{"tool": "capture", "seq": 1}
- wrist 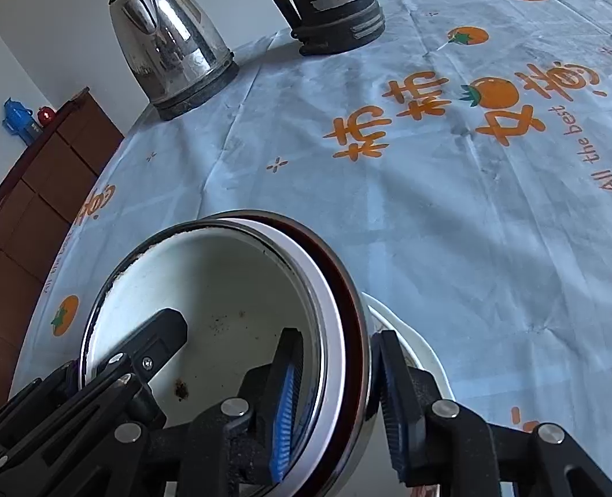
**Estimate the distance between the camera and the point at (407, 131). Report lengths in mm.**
About 282 millimetres.

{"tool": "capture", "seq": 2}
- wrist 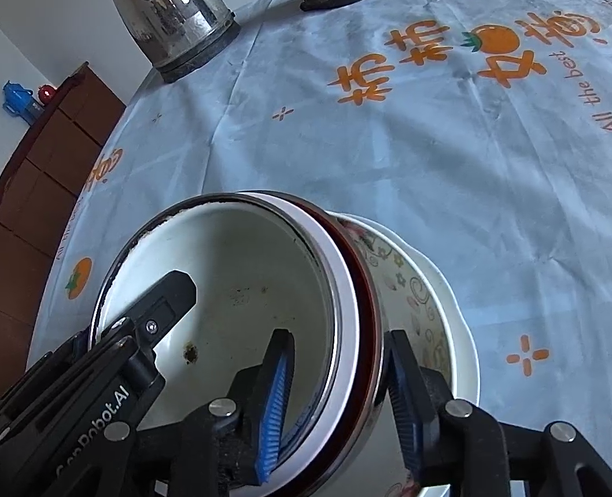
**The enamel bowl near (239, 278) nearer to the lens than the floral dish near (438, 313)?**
No.

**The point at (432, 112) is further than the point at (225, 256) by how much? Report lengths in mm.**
About 87 millimetres.

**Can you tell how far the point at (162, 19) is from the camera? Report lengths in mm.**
About 434 millimetres.

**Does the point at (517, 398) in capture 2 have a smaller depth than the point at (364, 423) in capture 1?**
No.

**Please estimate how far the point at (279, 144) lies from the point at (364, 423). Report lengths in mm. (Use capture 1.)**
About 298 millimetres.

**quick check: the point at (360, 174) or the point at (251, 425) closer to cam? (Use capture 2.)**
The point at (251, 425).

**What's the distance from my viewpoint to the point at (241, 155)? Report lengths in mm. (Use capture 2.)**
About 311 millimetres.

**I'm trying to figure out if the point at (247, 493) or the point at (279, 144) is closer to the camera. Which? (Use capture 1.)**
The point at (247, 493).

